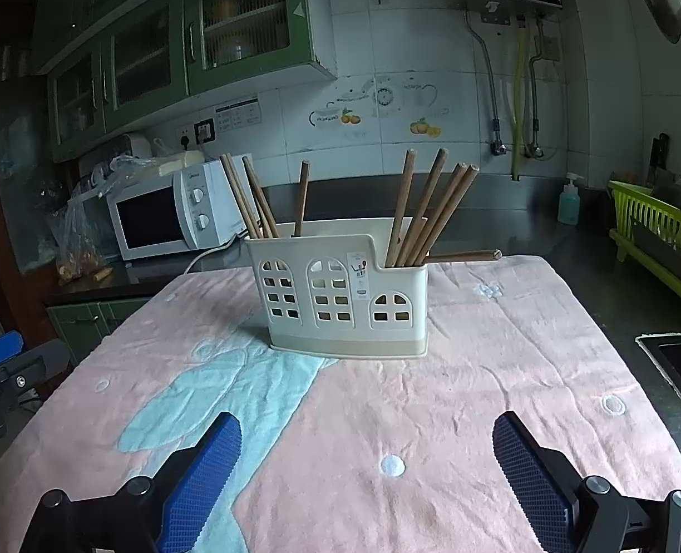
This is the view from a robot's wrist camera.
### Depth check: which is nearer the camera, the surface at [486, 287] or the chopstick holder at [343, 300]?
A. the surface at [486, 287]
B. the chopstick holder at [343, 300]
B

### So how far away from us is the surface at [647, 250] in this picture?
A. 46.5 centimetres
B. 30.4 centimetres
A

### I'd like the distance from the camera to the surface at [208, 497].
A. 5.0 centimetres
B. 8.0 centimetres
B

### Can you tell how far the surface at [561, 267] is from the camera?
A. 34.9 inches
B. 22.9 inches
B

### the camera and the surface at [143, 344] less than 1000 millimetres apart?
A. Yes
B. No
A

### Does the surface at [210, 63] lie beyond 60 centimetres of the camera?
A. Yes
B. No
A

